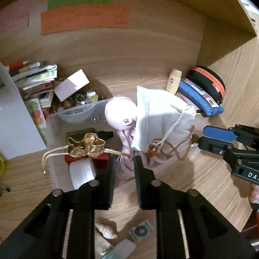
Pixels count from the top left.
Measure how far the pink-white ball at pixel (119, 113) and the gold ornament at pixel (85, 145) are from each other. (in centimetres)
I'd say 8.9 centimetres.
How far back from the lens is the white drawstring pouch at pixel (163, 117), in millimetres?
I'd say 153 millimetres.
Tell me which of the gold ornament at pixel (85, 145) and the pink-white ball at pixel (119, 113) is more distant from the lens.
Probably the pink-white ball.
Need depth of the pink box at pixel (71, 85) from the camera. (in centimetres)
Maybe 21.2 centimetres.
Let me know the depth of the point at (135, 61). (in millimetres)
Close to 311 millimetres.
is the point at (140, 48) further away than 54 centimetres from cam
No.
